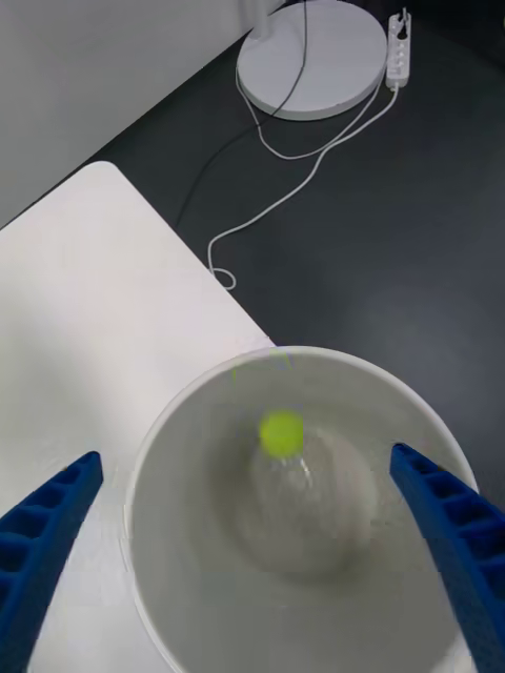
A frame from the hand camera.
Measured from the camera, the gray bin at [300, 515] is 0.443 metres away.
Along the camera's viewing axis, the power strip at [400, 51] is 1.511 metres out.
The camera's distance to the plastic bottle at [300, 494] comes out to 0.450 metres.
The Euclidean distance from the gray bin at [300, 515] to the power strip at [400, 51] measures 1.729 metres.
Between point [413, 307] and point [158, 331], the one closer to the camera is point [158, 331].
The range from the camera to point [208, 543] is 0.355 metres.
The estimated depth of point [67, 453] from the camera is 0.513 metres.
